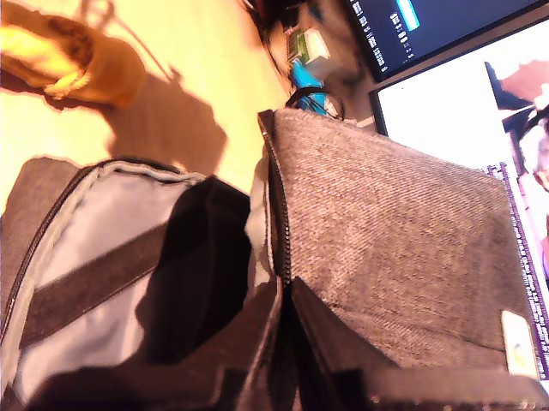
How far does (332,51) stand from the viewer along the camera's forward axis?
2.086 feet

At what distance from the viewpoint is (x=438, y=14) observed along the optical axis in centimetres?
52.1

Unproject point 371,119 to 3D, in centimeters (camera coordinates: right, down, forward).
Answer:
(16.6, -16.1, 71.0)

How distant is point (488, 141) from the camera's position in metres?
0.512

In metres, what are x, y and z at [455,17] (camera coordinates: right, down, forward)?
(0.231, -0.252, 0.515)

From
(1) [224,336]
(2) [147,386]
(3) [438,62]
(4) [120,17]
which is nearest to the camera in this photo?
(2) [147,386]

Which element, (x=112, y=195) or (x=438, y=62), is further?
(x=438, y=62)

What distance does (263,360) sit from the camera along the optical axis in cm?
8.9

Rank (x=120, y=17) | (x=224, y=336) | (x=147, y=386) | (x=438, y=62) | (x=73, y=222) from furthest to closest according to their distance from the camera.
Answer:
(x=438, y=62) → (x=120, y=17) → (x=73, y=222) → (x=224, y=336) → (x=147, y=386)

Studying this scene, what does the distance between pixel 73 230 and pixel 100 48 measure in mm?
149

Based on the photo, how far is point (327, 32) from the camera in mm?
641

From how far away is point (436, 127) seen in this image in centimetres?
54.9

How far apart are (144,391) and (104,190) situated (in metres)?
0.303

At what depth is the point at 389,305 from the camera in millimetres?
155

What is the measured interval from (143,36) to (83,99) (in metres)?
0.126

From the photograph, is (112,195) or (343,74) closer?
(112,195)

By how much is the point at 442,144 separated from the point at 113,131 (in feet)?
1.385

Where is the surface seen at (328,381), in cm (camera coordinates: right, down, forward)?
(0.9, 3.4, 7.6)

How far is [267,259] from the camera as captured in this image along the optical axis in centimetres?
12.7

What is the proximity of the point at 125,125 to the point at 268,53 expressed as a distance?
31.0 cm

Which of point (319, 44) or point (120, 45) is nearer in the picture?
point (120, 45)

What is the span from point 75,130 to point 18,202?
0.278 ft

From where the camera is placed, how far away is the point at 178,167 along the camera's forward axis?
0.417 meters
